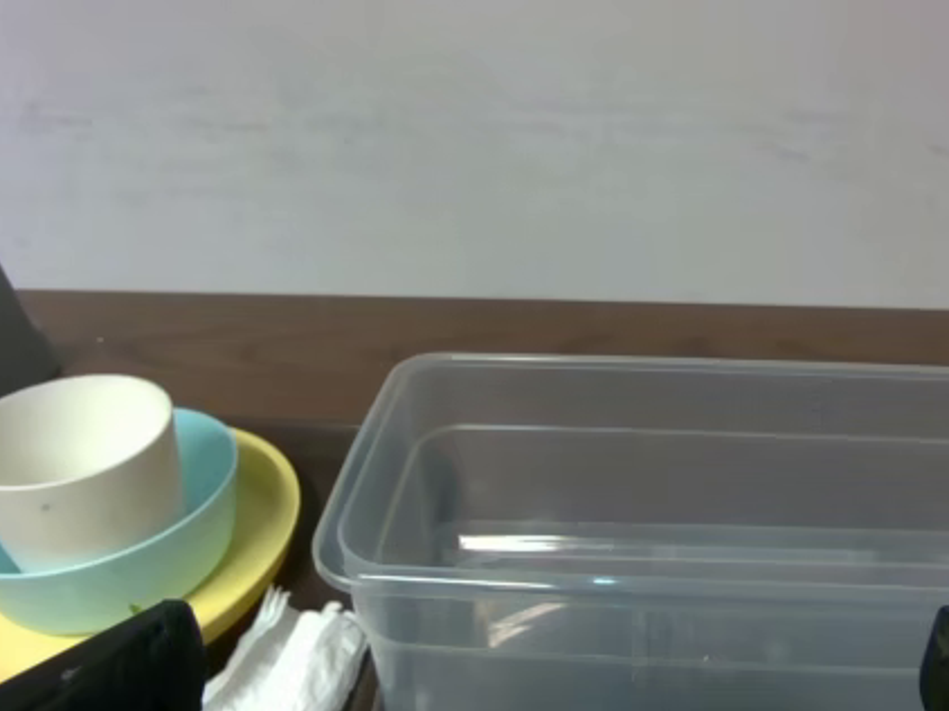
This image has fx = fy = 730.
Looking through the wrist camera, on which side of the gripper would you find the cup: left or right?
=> left
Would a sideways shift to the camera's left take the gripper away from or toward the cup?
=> toward
